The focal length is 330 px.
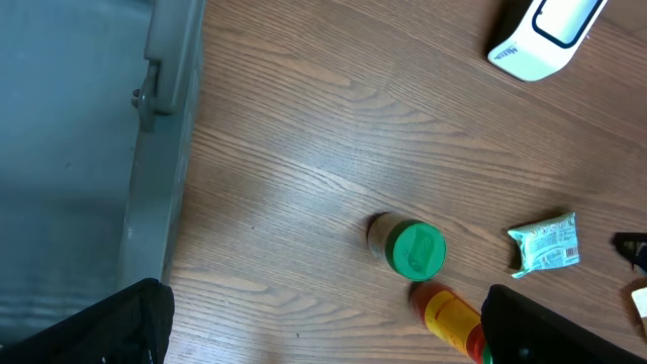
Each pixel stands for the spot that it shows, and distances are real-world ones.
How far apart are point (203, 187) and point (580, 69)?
1.911 feet

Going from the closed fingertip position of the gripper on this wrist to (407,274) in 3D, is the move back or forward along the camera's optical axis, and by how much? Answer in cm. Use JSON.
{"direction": "forward", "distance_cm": 26.9}

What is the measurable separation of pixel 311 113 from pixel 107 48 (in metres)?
0.240

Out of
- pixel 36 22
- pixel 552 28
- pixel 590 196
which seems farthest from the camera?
pixel 590 196

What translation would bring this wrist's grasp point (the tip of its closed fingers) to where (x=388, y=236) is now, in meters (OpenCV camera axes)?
(0.074, 0.027, 0.282)

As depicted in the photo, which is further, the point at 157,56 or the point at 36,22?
the point at 36,22

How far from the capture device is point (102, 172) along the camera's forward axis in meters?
0.365

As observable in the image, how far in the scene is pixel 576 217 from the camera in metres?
0.515

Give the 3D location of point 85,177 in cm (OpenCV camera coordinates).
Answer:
(-26.6, -0.6, 36.1)

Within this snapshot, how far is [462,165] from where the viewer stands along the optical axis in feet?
1.532

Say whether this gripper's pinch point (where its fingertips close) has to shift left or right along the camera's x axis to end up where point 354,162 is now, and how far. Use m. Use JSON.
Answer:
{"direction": "right", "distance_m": 0.040}

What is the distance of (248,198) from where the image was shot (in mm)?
405

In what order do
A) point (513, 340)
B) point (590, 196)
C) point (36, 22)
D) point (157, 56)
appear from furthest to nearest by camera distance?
point (590, 196)
point (36, 22)
point (157, 56)
point (513, 340)

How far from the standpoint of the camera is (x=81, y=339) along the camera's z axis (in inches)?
2.51

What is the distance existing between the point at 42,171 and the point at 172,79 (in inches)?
10.26

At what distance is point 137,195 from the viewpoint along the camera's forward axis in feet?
0.750

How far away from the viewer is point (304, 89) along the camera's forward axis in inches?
16.30

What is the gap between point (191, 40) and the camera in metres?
0.212

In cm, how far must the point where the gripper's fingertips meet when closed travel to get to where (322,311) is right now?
36.4

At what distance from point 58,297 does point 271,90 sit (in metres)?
0.336

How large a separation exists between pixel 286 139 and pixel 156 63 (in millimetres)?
215

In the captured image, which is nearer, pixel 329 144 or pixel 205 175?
pixel 205 175

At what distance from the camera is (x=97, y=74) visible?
0.360 metres

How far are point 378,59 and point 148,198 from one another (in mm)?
331

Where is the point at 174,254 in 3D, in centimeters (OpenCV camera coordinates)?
(-17.9, 8.5, 38.9)

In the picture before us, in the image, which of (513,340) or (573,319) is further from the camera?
(573,319)

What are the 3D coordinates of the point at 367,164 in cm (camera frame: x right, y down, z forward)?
(5.6, -2.5, 43.6)
